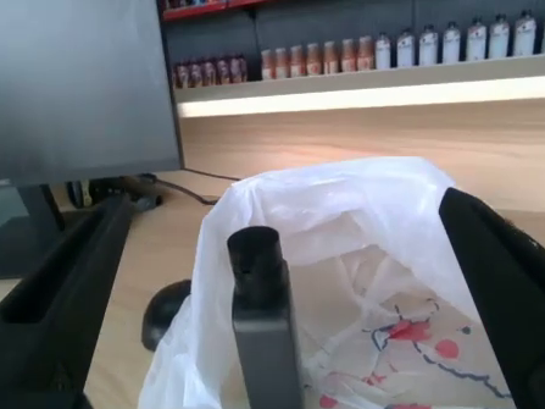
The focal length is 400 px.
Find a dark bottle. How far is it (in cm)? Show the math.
Position in the image: (262, 307)
Edge pixels: (234, 328), (294, 321)
Size in pixels = sqrt((294 - 234)^2 + (328 - 321)^2) = 60 px
Actual size: about 3.4 cm
Depth = focal length * actual size / size in pixels = 400 * 3.4 / 60 = 22.7 cm
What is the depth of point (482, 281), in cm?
10.0
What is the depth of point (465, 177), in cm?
50.6
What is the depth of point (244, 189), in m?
0.354
